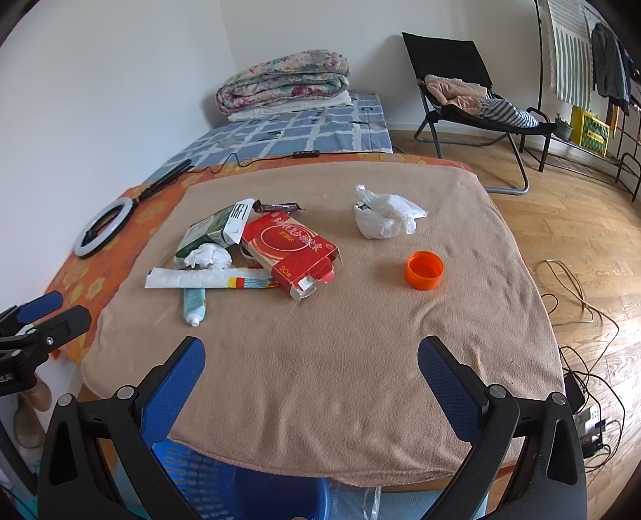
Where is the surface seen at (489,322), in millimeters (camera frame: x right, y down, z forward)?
(196, 70, 240)

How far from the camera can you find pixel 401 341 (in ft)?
0.792

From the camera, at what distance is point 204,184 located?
1.845 feet

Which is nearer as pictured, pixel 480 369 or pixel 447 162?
pixel 480 369

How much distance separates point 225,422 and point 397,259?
0.280 metres

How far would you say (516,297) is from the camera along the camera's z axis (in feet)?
0.838

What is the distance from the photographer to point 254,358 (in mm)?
249

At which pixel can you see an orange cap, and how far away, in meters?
(424, 271), 0.300 meters

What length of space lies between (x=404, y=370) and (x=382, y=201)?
0.714 ft

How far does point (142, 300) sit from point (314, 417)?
311 mm

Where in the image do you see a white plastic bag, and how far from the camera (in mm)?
[383, 215], 332 mm

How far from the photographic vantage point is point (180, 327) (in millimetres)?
283

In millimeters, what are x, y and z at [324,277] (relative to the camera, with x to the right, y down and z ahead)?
(4, 19, 288)

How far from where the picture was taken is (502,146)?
1329 mm

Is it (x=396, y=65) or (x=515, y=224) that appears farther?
(x=396, y=65)

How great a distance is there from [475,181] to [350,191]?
0.927ft

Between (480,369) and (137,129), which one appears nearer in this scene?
(480,369)

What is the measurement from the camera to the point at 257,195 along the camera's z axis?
47.9 cm

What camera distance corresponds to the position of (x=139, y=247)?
1.466 feet
